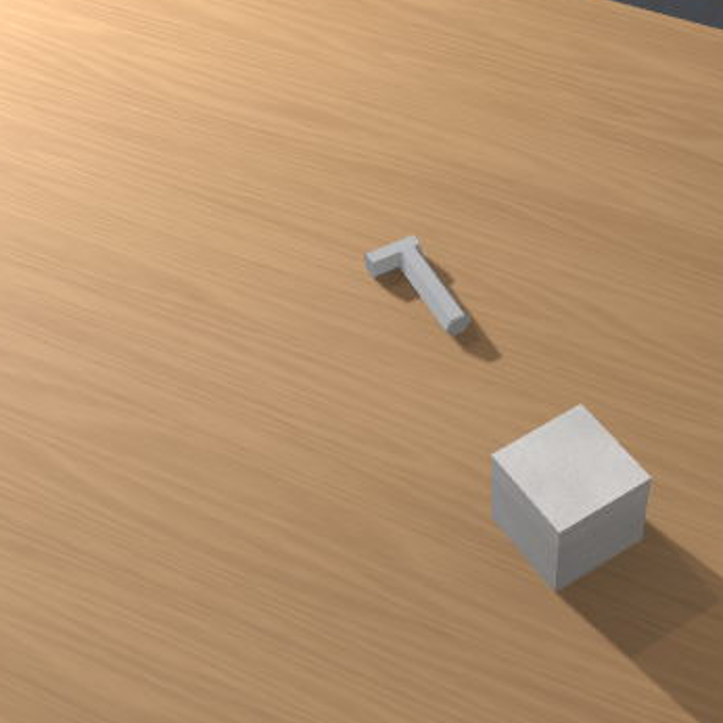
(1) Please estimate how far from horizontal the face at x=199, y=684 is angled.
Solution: around 0°
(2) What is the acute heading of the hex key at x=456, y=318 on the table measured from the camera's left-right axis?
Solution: around 63°
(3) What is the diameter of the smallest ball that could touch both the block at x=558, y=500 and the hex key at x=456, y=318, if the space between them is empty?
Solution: around 6 centimetres
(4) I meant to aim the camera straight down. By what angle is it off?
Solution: around 39°
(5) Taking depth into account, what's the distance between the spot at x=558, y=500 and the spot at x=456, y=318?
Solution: around 9 centimetres
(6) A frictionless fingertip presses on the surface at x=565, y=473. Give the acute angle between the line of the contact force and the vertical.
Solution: around 0°
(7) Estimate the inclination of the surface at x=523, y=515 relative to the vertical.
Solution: around 0°
